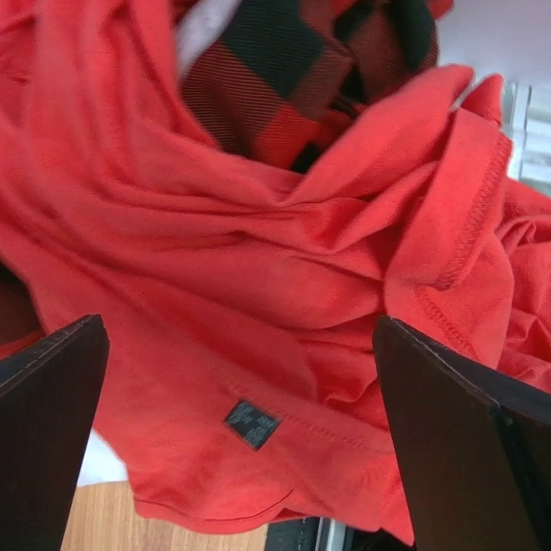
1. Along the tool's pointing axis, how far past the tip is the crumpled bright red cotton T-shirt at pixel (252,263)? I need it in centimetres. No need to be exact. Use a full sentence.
The gripper's remaining advance to be level with the crumpled bright red cotton T-shirt at pixel (252,263) is 3 centimetres.
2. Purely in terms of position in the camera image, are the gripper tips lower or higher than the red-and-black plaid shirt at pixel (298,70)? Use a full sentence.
The gripper tips are lower in the camera image.
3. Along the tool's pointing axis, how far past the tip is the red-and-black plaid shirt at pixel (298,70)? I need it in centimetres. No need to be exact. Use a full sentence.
The gripper's remaining advance to be level with the red-and-black plaid shirt at pixel (298,70) is 6 centimetres.
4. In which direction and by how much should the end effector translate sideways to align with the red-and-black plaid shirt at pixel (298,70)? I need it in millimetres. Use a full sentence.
Compared with the fingertips, the red-and-black plaid shirt at pixel (298,70) sits off to the side by 18 millimetres to the right.
